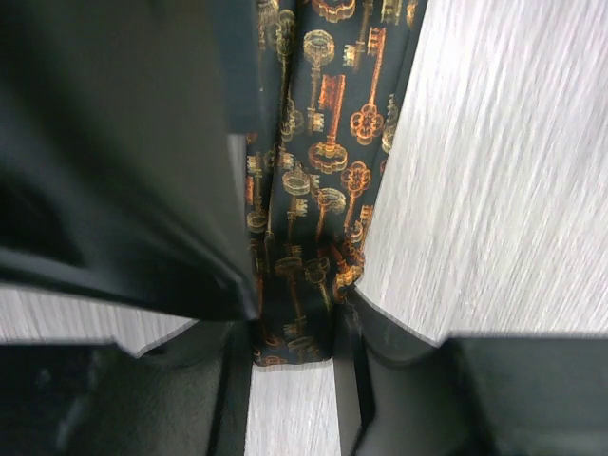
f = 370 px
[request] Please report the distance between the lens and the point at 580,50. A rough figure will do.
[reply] approximately 13 cm
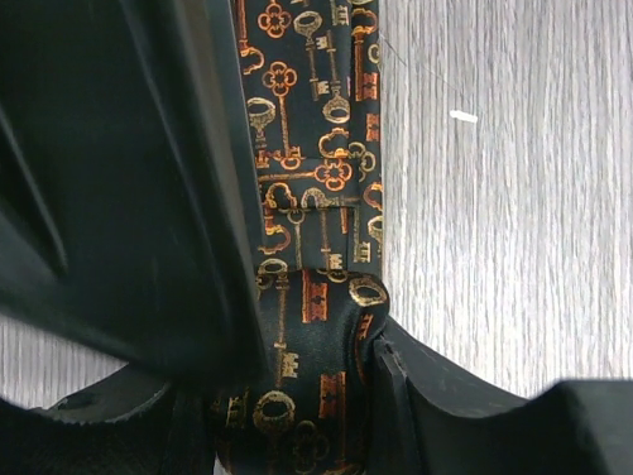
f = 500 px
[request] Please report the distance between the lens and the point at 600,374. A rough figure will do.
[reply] approximately 15 cm
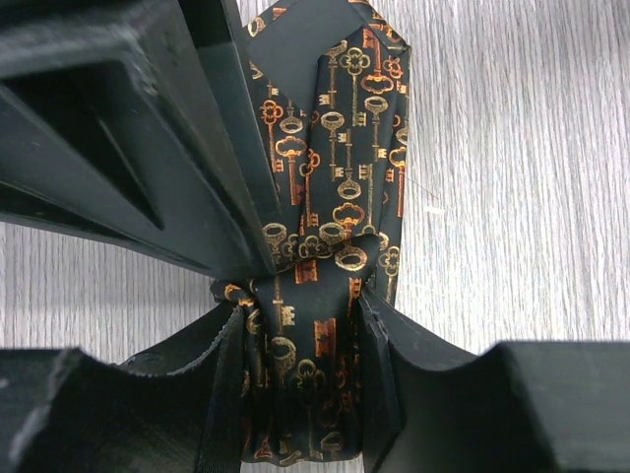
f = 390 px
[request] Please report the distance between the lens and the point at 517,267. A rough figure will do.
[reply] approximately 16 cm
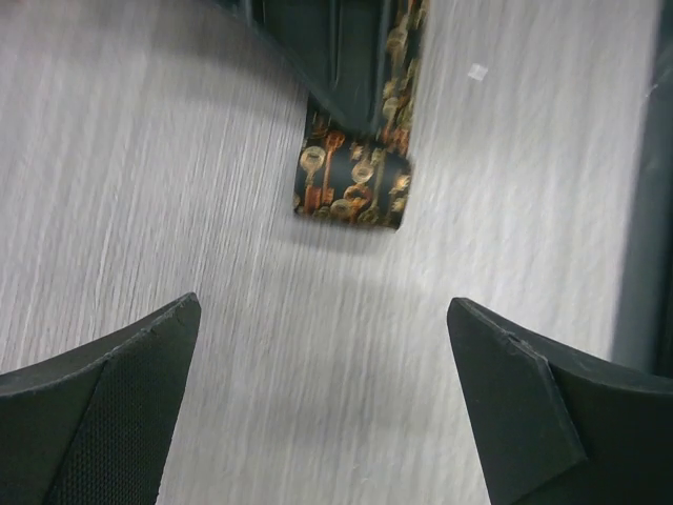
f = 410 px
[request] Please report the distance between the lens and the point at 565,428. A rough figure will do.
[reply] approximately 8 cm
